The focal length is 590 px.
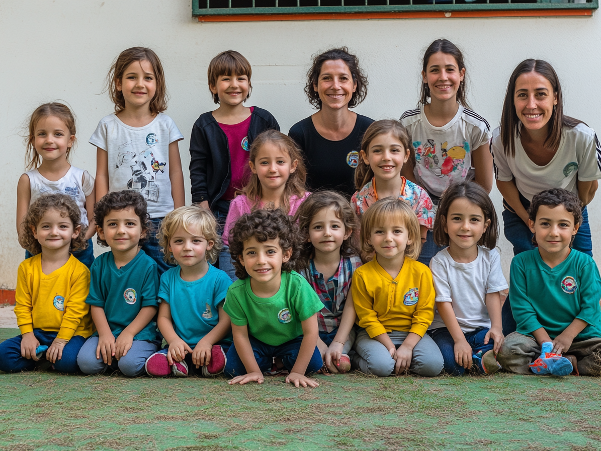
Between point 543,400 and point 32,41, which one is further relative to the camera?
point 32,41

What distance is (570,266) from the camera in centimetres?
271

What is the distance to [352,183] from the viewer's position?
340 cm

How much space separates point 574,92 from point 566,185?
5.61ft

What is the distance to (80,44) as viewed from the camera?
4.39 m

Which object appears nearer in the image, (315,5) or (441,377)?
(441,377)

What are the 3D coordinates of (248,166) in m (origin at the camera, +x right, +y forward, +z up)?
(-0.30, 3.37, 0.34)

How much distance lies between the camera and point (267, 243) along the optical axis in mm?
2456

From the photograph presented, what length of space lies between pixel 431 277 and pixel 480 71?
7.10 ft

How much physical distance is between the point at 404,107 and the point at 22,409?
328cm

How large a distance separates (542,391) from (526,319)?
52 cm

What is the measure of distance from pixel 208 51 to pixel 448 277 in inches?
99.4

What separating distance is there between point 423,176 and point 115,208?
1.67m

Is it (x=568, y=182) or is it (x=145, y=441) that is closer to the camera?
(x=145, y=441)

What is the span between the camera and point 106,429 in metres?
1.72

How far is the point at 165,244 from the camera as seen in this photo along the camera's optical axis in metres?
2.80

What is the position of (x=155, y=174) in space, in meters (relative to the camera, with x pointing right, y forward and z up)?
(-0.82, 3.29, 0.28)

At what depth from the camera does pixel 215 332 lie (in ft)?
8.78

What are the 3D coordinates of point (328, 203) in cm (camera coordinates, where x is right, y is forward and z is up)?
(14, 281, 10)

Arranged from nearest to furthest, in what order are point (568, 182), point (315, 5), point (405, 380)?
1. point (405, 380)
2. point (568, 182)
3. point (315, 5)

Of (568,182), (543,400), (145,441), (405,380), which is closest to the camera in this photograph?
(145,441)

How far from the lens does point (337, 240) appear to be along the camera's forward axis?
2.82 m

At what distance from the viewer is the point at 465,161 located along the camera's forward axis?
3.26 m
